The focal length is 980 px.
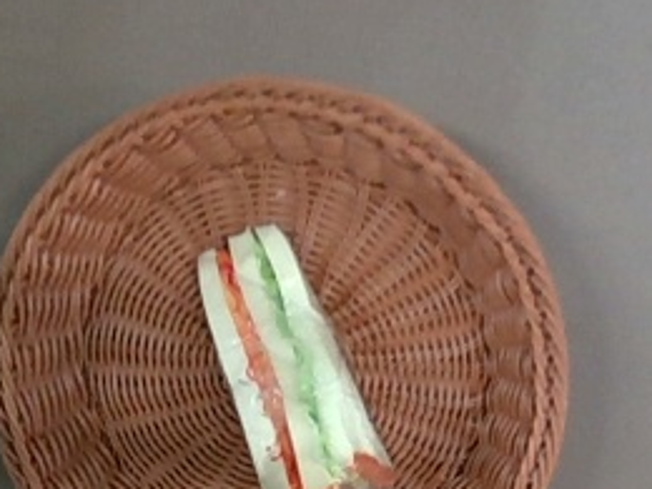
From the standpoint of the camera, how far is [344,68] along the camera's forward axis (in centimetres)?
51.0

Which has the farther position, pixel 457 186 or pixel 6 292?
pixel 6 292

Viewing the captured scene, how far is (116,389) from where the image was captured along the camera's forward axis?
1.753ft

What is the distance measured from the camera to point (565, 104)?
0.499 metres

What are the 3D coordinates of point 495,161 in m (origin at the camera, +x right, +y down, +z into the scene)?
(0.087, -0.041, 0.505)

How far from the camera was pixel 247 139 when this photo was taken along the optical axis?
1.619 feet

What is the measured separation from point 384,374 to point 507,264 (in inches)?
3.76

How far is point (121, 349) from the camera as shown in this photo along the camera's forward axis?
20.94 inches

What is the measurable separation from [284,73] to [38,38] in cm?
12.9

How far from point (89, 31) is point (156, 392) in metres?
0.191

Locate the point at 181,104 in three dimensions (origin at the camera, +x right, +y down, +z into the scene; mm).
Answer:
(-67, -64, 474)

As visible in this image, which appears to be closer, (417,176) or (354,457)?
(354,457)

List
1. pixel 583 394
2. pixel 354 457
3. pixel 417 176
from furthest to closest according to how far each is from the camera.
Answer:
pixel 583 394 → pixel 417 176 → pixel 354 457

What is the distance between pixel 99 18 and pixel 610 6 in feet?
0.844

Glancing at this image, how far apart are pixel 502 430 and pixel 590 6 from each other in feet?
0.704

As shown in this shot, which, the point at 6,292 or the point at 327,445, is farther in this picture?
the point at 6,292

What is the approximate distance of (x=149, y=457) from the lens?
1.760ft

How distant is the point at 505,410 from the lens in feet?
1.605

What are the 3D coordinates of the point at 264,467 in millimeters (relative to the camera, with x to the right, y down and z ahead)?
(-29, 107, 458)

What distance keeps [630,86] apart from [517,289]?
121 mm

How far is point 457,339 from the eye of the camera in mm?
508

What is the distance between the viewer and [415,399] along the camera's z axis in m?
0.510

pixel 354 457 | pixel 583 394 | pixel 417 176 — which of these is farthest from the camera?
pixel 583 394
